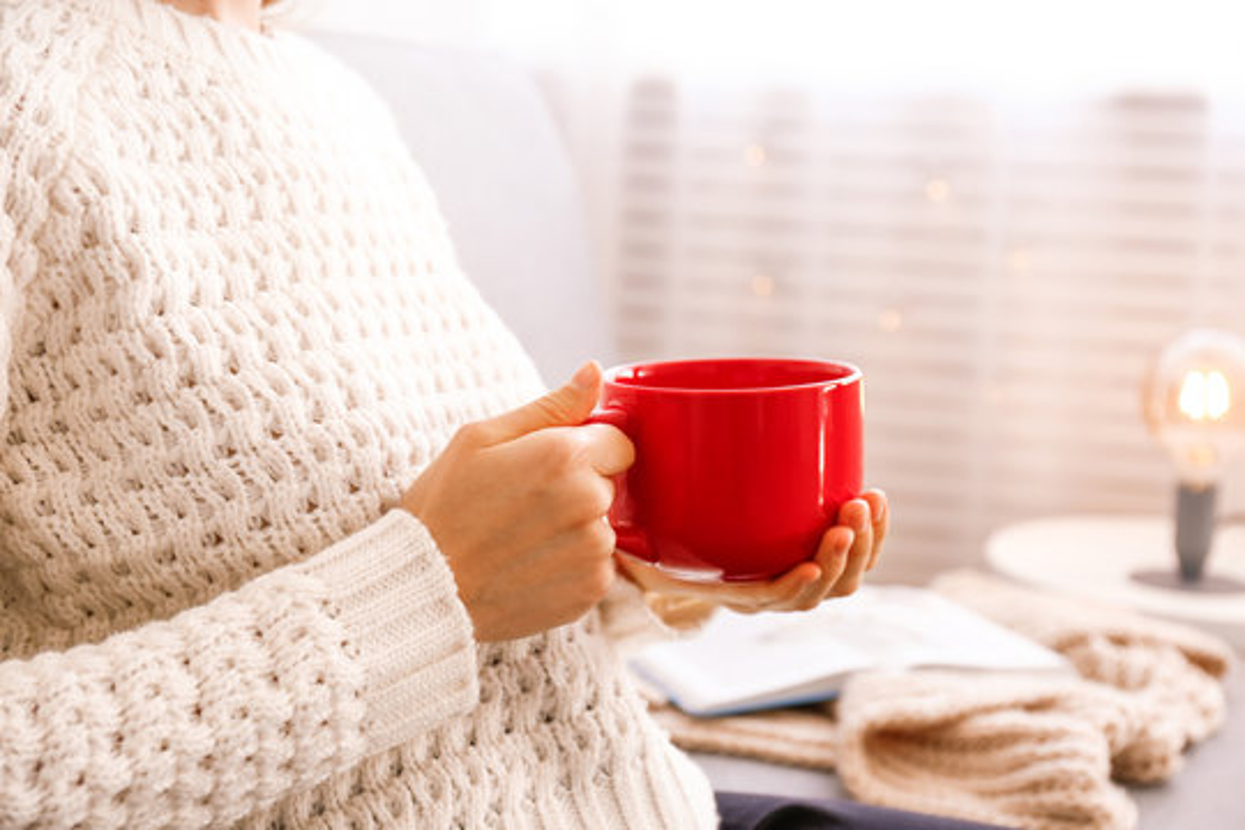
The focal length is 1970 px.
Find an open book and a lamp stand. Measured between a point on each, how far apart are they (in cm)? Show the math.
Open book: at (831, 651), depth ≈ 130.2 cm
Lamp stand: at (1195, 526), depth ≈ 156.8 cm
Gap across the image ≈ 32.6 cm
Depth gap = 156.8 - 130.2 = 26.6 cm
Total distance = √(gap across the image² + depth gap²) = √(32.6² + 26.6²) = 42.1 cm
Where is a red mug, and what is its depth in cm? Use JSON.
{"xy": [734, 462], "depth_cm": 79.9}
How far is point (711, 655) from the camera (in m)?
1.32
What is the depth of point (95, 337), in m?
0.84
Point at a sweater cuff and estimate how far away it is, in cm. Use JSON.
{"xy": [402, 625], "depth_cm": 81.7}
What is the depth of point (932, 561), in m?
1.86
